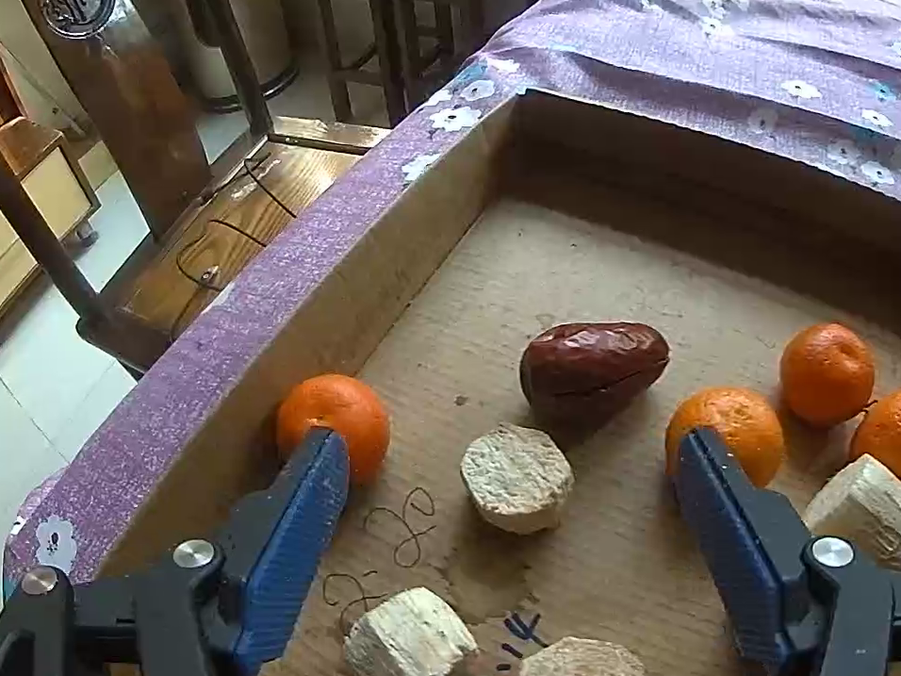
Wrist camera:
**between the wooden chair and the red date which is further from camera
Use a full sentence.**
Of the pair the wooden chair and the red date, the one farther out is the wooden chair.

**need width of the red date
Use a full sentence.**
The real-world width of the red date is close to 4.5 cm.

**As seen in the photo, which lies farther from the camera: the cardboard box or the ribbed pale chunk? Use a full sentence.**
Between the cardboard box and the ribbed pale chunk, the one lying at greater depth is the cardboard box.

